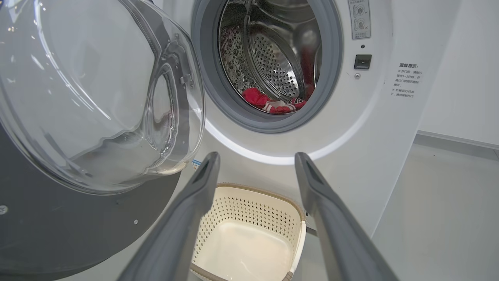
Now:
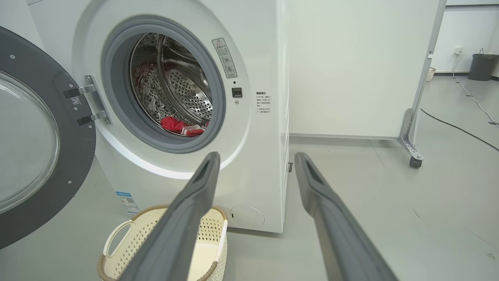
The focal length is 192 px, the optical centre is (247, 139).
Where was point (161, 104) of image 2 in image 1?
[241, 73]
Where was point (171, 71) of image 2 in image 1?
[256, 35]
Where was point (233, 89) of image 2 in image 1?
[357, 56]
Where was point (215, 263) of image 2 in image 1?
[290, 274]
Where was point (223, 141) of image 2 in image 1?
[322, 125]
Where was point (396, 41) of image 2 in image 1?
out of view
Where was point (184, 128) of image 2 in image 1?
[268, 103]
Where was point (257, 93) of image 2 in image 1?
[401, 66]
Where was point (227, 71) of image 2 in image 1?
[356, 29]
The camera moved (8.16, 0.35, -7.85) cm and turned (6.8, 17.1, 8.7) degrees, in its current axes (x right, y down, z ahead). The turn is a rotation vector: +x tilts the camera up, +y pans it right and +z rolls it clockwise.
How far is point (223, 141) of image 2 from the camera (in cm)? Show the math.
Same point in image 1: (322, 125)
Lens distortion: small
Corrected for the turn = (322, 125) rotated by (-6.8, -17.1, -8.7) degrees = (260, 142)
Parallax in x = 260 − 223 = 37 px
Pixels from centre = 260 − 247 = 13 px
Depth = (focal length × move right − pixels from centre × move ahead) ÷ parallax = (192 × 8.16 − 13 × (-7.85)) ÷ 37 = (1566.72 − (-102.05)) ÷ 37 = 1668.77 ÷ 37 = 45.1 cm
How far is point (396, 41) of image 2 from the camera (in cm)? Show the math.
Same point in image 1: out of view, so can't triangulate
Estimated depth ≈ 70.6 cm
